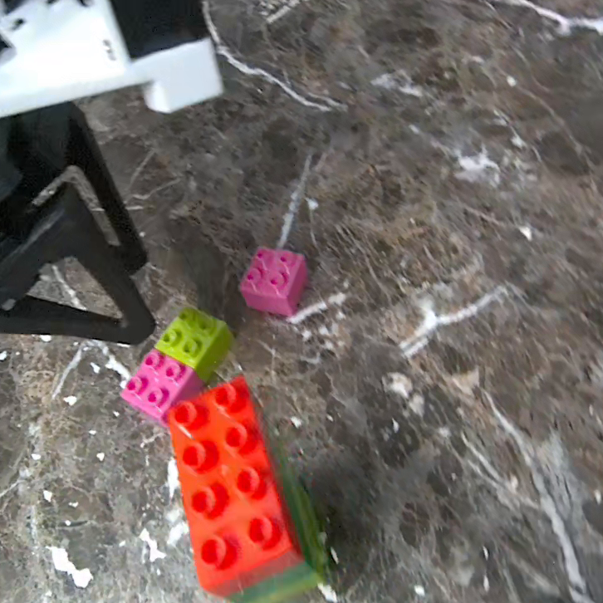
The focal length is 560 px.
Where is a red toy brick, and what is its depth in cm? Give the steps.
Pixel: (243, 537)
Edge pixels: (184, 502), (276, 472)
Size in the image = √((276 - 184)² + (502 - 472)²) = 97 px
Real size ≈ 3.3 cm
Distance = focal length · real size / size in the image = 560 · 3.3 / 97 = 19.1 cm
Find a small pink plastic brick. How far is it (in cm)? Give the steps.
Pixel: (276, 277)
Edge pixels: (265, 312), (281, 251)
Size in the image = √((281 - 265)² + (312 - 251)²) = 63 px
Real size ≈ 3.6 cm
Distance = focal length · real size / size in the image = 560 · 3.6 / 63 = 32.0 cm
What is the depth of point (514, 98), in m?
0.404
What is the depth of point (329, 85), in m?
0.455
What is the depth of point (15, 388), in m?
0.357
